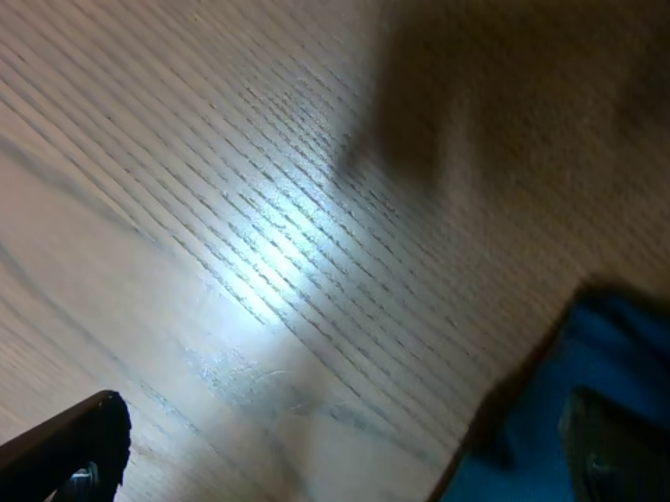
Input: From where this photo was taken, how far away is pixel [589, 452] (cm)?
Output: 8.4 centimetres
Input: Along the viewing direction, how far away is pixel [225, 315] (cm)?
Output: 18.9 centimetres
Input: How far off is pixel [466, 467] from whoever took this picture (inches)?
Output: 7.5 inches
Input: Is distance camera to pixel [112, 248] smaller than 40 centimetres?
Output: yep
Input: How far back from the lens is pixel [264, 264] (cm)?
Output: 17.7 centimetres
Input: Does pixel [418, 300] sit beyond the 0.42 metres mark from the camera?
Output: nope
